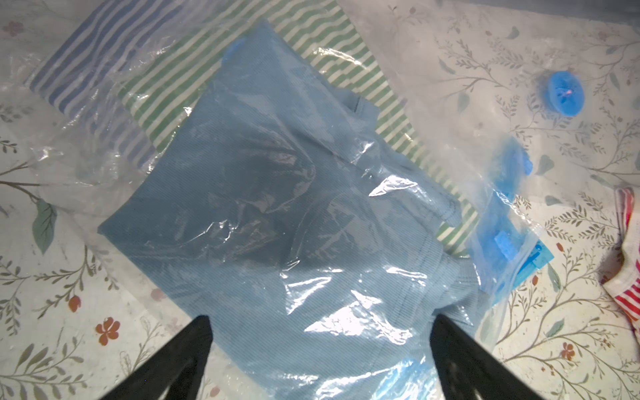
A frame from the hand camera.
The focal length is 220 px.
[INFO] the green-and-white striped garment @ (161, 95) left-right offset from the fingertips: 14 cm left
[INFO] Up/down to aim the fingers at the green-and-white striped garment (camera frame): Up
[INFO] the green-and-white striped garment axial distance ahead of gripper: 16 cm
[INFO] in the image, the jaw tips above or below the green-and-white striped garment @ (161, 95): Below
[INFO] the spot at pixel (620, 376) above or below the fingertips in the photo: Below
